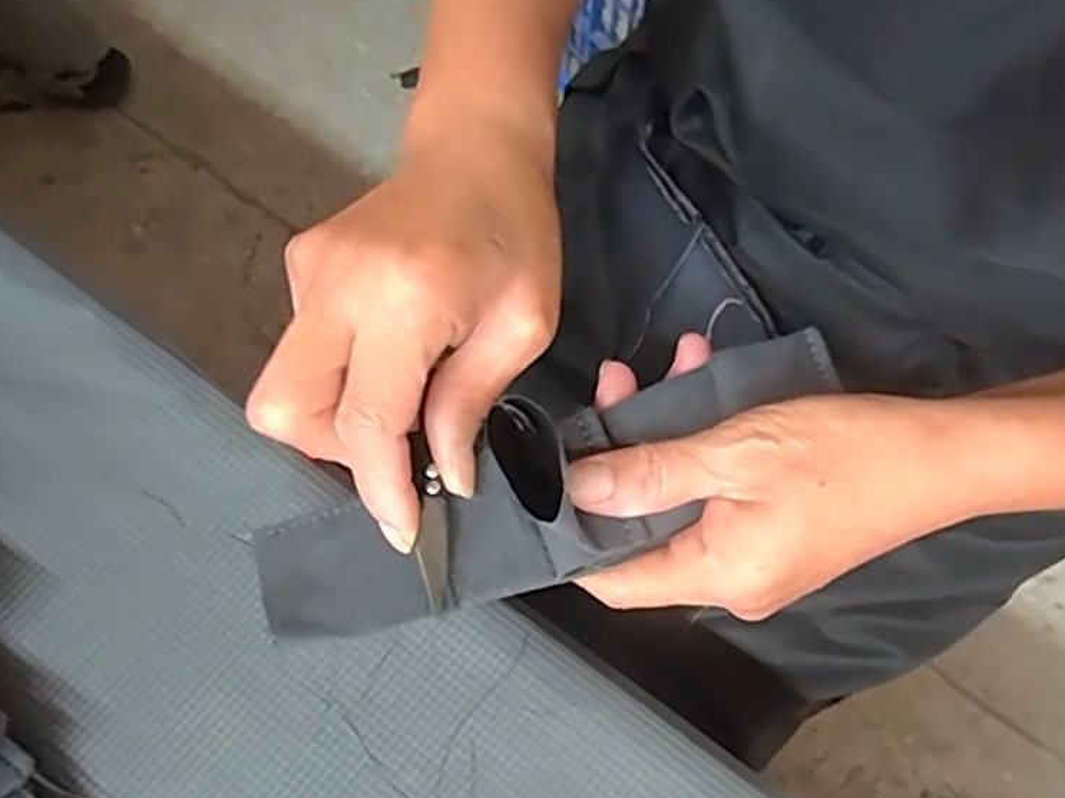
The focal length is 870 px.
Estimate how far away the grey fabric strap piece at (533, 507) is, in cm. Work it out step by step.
Opposite edges: (254, 537), (841, 387)
True size: about 18.4 cm
Apparent size = sqrt((841 - 254)^2 + (537 - 387)^2) = 606 px
Depth = focal length * true size / apparent size = 870 * 18.4 / 606 = 26.4 cm
